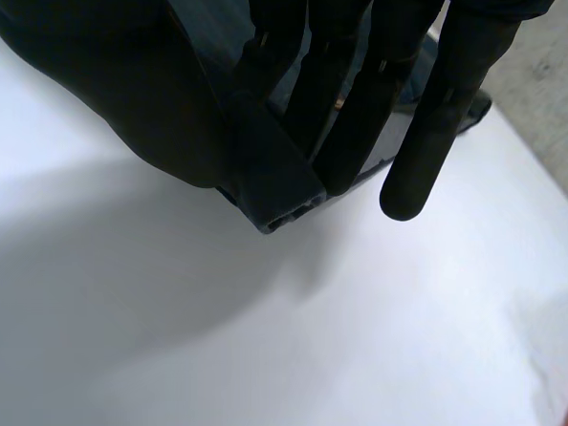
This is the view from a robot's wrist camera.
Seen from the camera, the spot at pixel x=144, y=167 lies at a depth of 15.7 centimetres.
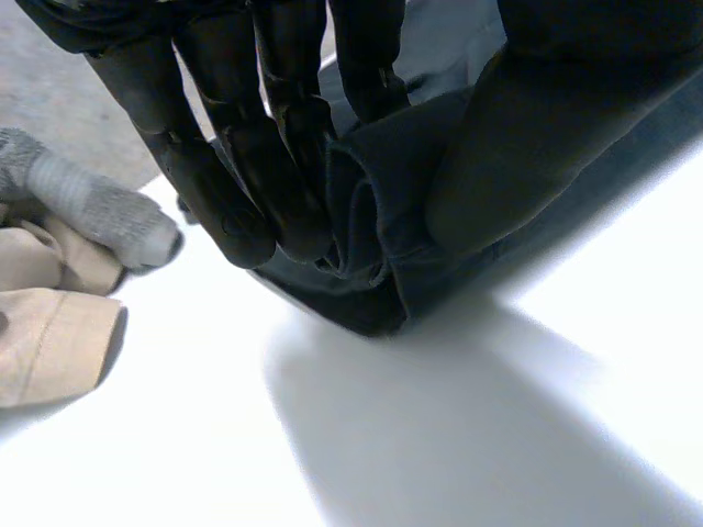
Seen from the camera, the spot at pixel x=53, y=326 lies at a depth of 24.8 centimetres.
